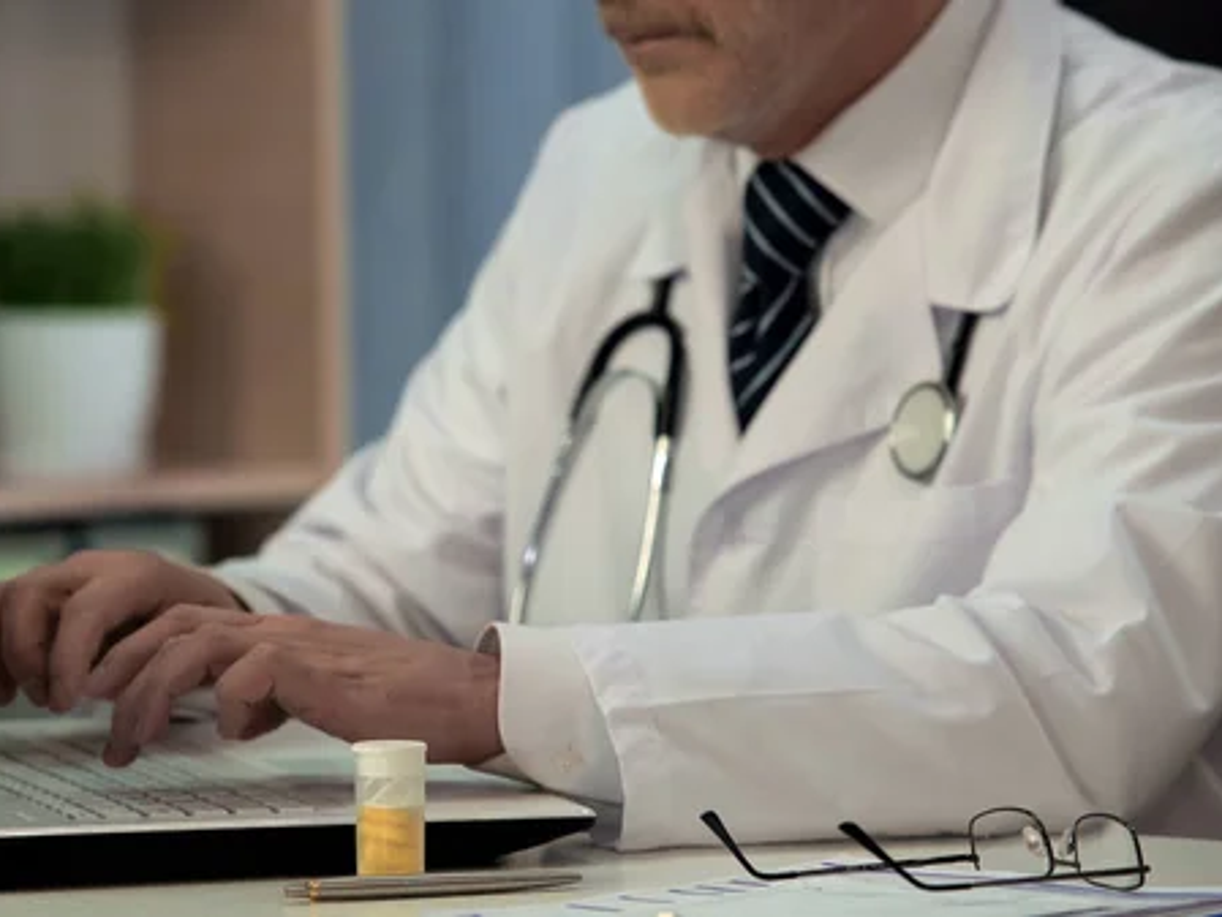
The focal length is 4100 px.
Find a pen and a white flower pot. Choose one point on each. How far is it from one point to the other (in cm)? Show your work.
Pen: pixel (428, 885), depth ≈ 172.0 cm
White flower pot: pixel (66, 390), depth ≈ 368.0 cm
Difference across the image ≈ 45.2 cm
Depth difference = 368.0 − 172.0 = 196.0 cm
Total distance = √(difference across the image² + depth difference²) = √(45.2² + 196.0²) = 201.1 cm
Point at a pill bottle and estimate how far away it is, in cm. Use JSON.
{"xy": [390, 806], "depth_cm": 173.3}
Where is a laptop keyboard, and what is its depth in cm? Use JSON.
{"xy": [131, 785], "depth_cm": 192.1}
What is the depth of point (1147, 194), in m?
2.232
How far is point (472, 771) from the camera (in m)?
1.999
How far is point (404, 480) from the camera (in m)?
2.642
